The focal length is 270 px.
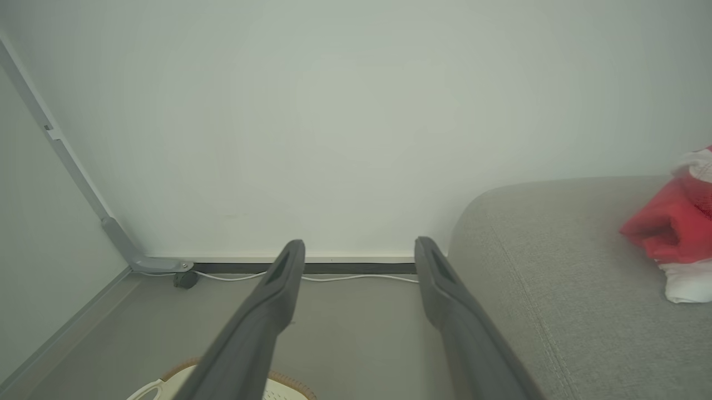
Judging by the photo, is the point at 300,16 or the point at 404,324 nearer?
the point at 300,16

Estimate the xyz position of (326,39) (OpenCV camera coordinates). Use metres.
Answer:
(-0.052, -0.336, 0.502)

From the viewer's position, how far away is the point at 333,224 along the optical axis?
0.75 meters

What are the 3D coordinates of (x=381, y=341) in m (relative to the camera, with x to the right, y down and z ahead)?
(0.062, 0.282, 0.637)

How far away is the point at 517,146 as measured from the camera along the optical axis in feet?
1.86

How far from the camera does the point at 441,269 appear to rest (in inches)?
3.57

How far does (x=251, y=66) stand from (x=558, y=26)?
561 millimetres

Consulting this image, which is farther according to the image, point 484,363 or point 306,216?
point 306,216

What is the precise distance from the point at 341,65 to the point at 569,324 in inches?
20.93

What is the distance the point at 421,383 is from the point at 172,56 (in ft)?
2.75

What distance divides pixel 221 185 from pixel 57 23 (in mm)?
466

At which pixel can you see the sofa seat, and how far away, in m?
[555,267], 0.284 m

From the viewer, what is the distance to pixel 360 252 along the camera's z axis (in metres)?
0.79

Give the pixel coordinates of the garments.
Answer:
(667, 225)

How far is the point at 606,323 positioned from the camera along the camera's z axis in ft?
0.72

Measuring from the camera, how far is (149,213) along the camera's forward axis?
2.655ft

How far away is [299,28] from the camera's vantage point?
0.50m

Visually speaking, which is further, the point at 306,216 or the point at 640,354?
the point at 306,216

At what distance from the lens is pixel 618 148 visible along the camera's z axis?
0.54 metres
